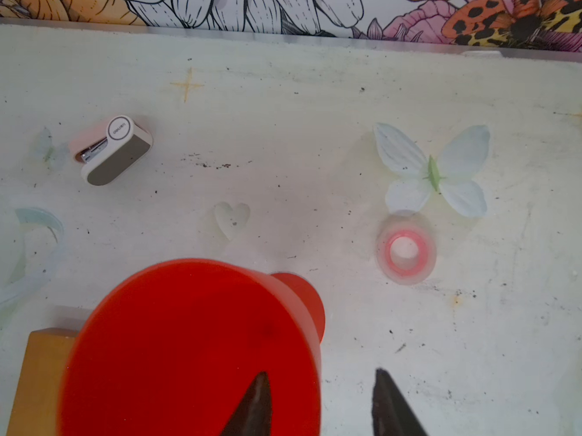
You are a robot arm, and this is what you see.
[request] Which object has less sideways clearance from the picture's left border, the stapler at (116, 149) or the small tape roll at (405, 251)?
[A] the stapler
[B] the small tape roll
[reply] A
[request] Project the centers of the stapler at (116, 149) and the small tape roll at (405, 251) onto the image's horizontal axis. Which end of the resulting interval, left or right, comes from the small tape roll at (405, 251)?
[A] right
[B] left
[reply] A
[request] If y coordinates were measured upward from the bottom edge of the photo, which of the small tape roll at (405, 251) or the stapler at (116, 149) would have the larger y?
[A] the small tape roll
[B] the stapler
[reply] B
